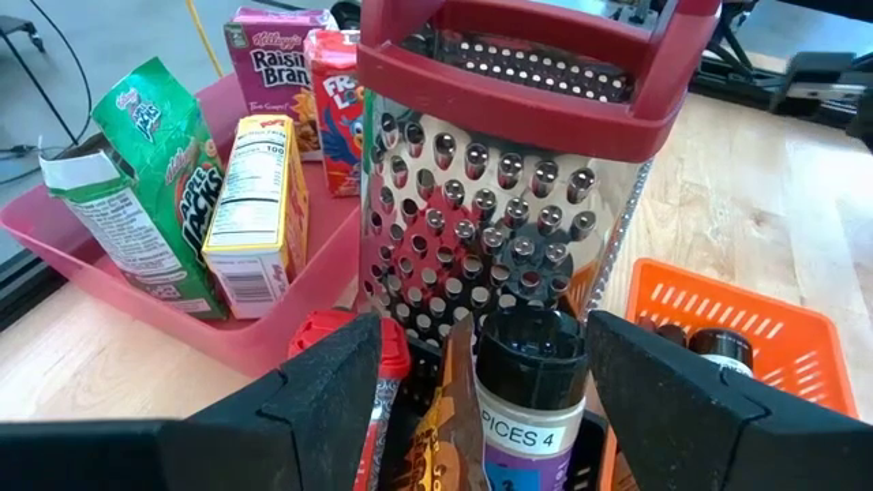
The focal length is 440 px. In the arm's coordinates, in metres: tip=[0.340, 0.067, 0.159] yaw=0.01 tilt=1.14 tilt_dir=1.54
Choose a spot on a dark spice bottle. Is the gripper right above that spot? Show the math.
Dark spice bottle: pixel (532, 389)
Spot straight below the gripper: (459, 410)
Error right in the image ~ 0.028 m
Error up in the image ~ 0.013 m
Image right, in the arm's axes = (cos(yaw), sin(yaw)) = (cos(0.01), sin(0.01)) = (1.000, 0.010)
Image up, in the arm's axes = (-sin(yaw), cos(yaw)) = (-0.010, 1.000)
Move = error right * image right + error up * image up = 0.028 * (1.000, 0.010) + 0.013 * (-0.010, 1.000) = (0.028, 0.013) m
Goal = tip + move = (0.340, 0.067) + (0.028, 0.013) = (0.368, 0.080) m
Length of the move = sqrt(0.028**2 + 0.013**2) = 0.031 m
Lined up (within 0.02 m)? 0.031 >= 0.02, so no
